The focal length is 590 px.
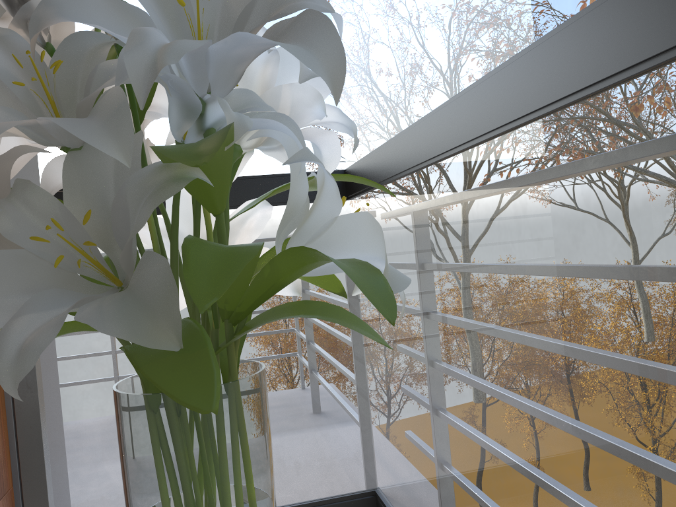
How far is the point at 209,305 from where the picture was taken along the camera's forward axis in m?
0.34

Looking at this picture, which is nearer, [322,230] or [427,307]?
[322,230]

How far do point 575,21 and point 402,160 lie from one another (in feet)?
2.04

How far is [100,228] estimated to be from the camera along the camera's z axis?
0.47 m

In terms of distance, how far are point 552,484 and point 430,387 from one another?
1.29 meters

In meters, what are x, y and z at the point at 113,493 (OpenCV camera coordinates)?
(-2.13, 2.33, 5.54)

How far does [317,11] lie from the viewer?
0.42 metres

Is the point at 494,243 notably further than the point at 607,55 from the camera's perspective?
Yes

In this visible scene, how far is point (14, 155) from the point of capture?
1.58 feet

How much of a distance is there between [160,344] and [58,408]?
19.5 ft

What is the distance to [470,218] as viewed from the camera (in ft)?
9.71

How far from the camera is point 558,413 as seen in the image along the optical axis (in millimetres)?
4257

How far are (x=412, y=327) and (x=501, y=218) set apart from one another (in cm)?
84

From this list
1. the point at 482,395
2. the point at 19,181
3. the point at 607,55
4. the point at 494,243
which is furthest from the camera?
the point at 482,395

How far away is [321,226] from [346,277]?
625 centimetres

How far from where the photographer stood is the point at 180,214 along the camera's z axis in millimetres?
709

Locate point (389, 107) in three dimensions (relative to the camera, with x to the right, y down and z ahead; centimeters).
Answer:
(171, -464, 1933)

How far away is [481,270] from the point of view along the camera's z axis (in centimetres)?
479

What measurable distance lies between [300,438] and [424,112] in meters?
4.69

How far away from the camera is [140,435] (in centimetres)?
49

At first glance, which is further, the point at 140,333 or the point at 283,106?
the point at 283,106

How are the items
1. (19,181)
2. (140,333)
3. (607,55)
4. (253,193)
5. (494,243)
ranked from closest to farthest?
(140,333), (19,181), (607,55), (253,193), (494,243)

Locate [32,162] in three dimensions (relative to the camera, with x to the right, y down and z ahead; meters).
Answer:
(-3.02, -0.85, 5.79)
